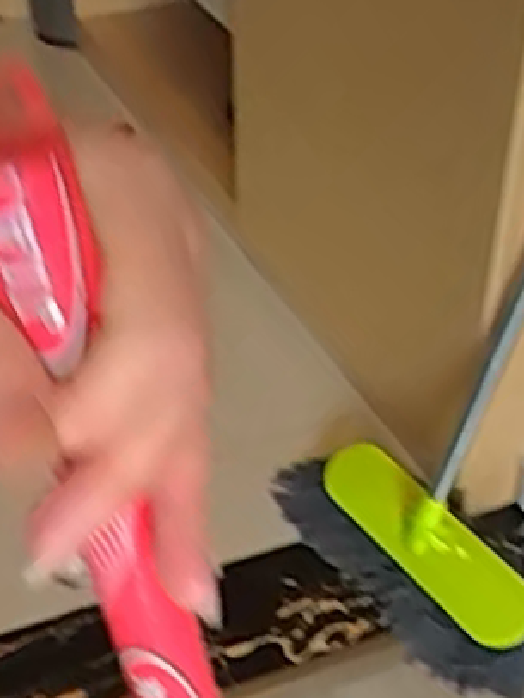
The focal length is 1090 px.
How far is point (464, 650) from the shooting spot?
1329mm

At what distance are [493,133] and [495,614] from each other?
1.855ft

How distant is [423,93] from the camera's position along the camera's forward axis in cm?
136.9

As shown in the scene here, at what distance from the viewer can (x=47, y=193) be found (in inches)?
7.88

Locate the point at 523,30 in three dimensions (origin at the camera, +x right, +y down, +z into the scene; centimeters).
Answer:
(26.0, -31.2, 113.1)

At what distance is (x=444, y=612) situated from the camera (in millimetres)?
1345

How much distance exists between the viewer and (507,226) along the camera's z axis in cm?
125.9

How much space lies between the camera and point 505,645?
129.6 centimetres

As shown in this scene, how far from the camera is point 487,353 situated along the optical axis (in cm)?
139.4

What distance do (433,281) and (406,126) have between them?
0.655ft

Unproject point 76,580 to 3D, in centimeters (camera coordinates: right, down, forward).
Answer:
(-24.0, 29.9, 138.9)

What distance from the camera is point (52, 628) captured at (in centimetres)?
132.7

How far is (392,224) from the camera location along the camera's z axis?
153.1 cm

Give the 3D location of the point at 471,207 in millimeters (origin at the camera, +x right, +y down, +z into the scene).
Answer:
(250, -165, 1331)
